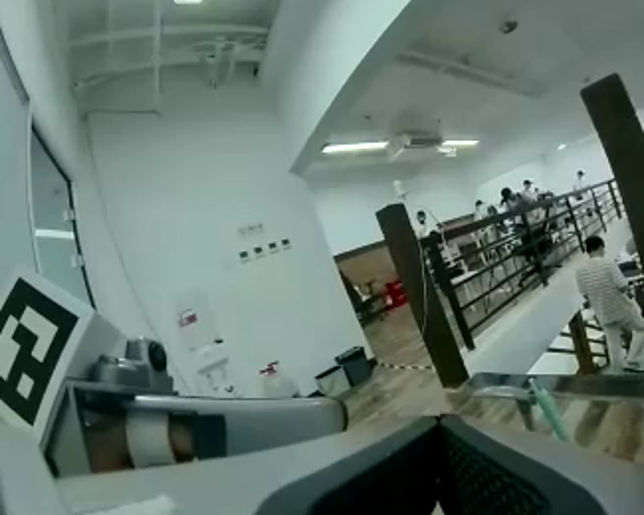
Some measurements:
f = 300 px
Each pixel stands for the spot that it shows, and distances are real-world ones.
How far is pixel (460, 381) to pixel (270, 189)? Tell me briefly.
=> About 7.9 ft, straight-line.
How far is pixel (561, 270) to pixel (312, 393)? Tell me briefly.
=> About 9.9 ft, straight-line.
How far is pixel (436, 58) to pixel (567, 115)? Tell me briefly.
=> About 9.4 ft, straight-line.
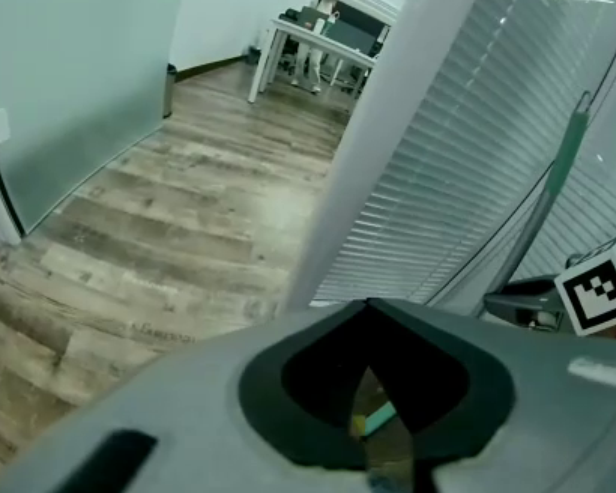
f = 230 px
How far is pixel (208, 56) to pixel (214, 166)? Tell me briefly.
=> About 6.6 ft, straight-line.
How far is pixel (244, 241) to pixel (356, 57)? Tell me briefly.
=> About 6.2 ft, straight-line.
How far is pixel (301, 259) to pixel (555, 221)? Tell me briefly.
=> About 1.9 ft, straight-line.
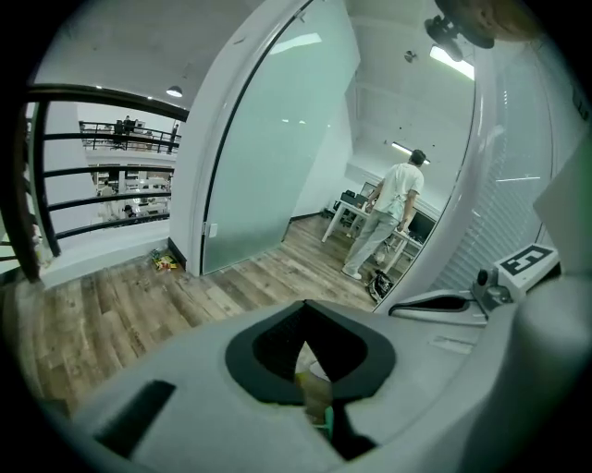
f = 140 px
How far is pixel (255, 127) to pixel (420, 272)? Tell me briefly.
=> About 3.0 ft, straight-line.
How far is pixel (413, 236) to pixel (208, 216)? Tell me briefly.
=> About 9.8 ft, straight-line.
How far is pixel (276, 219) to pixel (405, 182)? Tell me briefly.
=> About 4.8 ft, straight-line.
